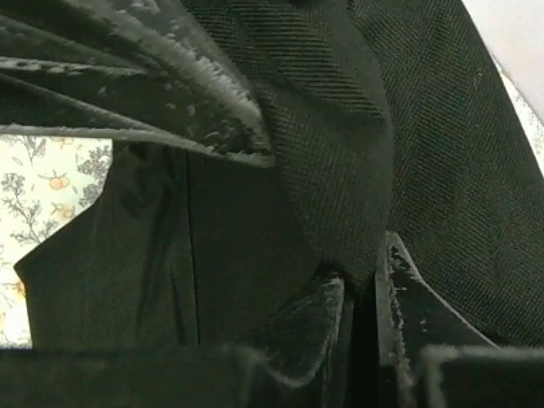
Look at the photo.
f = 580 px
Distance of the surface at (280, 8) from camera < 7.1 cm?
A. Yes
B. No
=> B.
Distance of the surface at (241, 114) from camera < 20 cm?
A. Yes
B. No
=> A.
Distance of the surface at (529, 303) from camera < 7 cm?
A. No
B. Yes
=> A.
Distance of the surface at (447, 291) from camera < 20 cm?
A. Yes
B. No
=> A.
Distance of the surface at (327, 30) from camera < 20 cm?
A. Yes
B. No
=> A.
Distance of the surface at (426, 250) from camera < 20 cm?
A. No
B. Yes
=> B.
